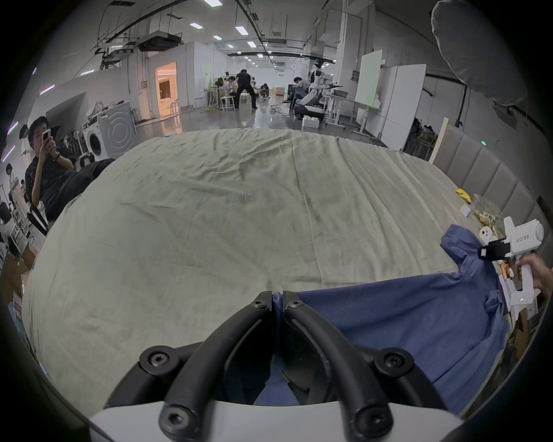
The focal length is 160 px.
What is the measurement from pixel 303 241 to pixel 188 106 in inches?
280.98

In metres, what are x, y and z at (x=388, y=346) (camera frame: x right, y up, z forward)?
(0.124, -0.139, 0.118)

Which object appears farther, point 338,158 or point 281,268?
point 338,158

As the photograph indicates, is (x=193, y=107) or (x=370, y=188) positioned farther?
(x=193, y=107)

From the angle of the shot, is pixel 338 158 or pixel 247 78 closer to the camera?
pixel 338 158

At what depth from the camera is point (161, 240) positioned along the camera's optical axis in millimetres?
234

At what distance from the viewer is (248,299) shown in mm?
187

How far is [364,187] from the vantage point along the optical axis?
1.307ft

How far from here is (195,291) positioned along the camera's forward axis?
0.606ft

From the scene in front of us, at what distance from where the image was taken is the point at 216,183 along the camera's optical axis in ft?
1.170

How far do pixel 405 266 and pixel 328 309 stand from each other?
20.7 centimetres

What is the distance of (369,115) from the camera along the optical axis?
10.024 ft

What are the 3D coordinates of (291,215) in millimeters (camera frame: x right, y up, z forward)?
(26, 12, 298)

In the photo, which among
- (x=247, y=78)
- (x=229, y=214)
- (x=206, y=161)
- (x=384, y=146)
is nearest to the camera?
(x=229, y=214)

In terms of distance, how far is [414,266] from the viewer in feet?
0.745

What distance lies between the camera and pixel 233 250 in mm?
235

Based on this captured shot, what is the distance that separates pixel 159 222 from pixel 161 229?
0.88 inches

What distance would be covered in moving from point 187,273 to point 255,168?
314 millimetres

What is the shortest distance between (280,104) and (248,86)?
133.3 centimetres

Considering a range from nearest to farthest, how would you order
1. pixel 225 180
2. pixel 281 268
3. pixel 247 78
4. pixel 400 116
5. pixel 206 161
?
pixel 281 268, pixel 225 180, pixel 206 161, pixel 400 116, pixel 247 78

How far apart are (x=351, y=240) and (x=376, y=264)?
60 millimetres

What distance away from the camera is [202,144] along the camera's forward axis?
55.7cm

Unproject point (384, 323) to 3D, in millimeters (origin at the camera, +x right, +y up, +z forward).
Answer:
(119, -112, 133)
